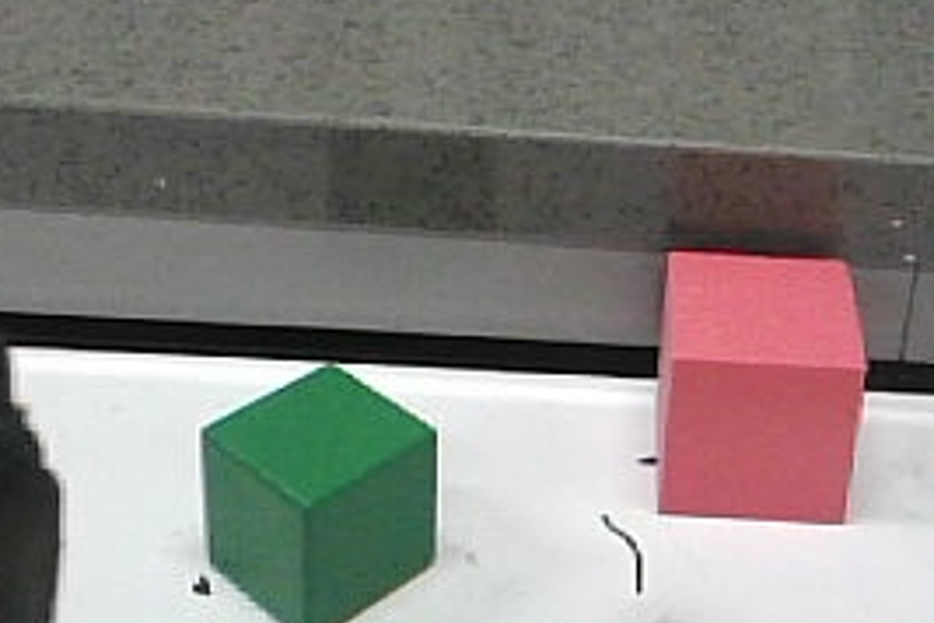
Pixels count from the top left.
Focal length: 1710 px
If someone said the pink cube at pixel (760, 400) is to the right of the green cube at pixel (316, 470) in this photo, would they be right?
Yes

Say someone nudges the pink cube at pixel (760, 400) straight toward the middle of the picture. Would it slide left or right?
Left

